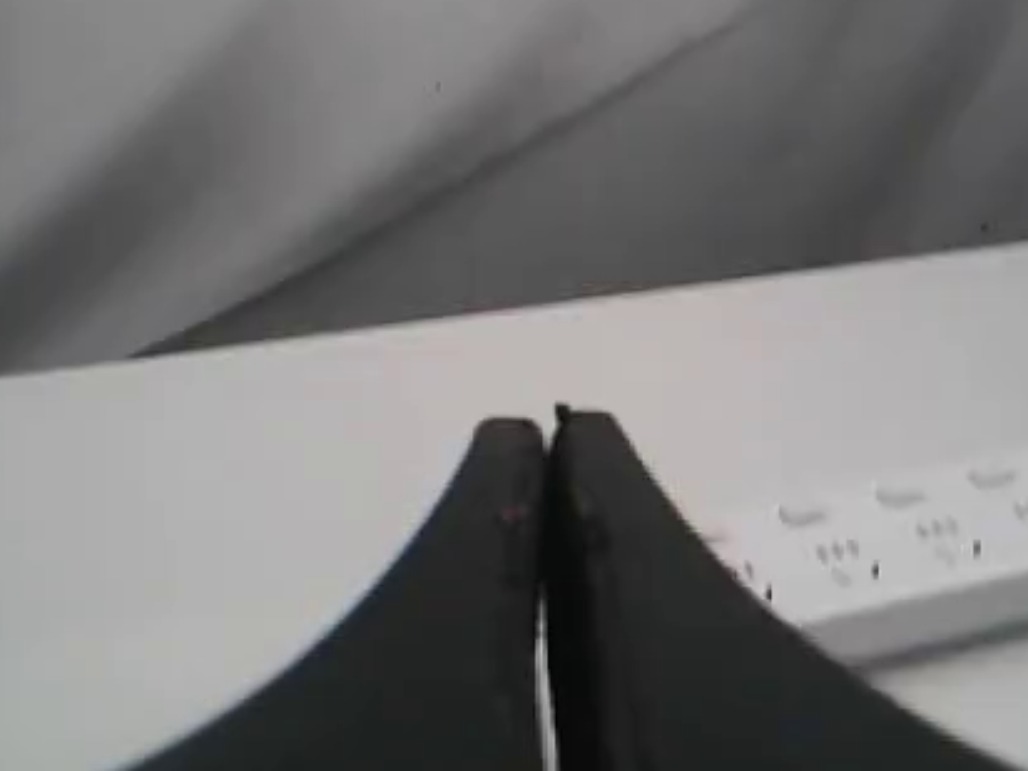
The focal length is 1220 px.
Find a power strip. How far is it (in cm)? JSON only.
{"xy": [989, 545], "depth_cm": 43.8}
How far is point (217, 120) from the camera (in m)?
0.765
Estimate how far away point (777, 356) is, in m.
0.629
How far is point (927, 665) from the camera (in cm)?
42.4
